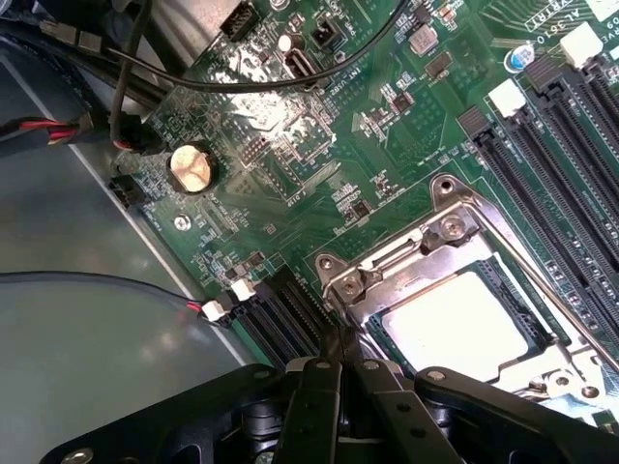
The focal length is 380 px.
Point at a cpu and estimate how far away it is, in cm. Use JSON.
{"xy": [469, 320], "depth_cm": 14.1}
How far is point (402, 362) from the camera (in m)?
0.16
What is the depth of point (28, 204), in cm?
14.5
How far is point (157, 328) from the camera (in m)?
0.16
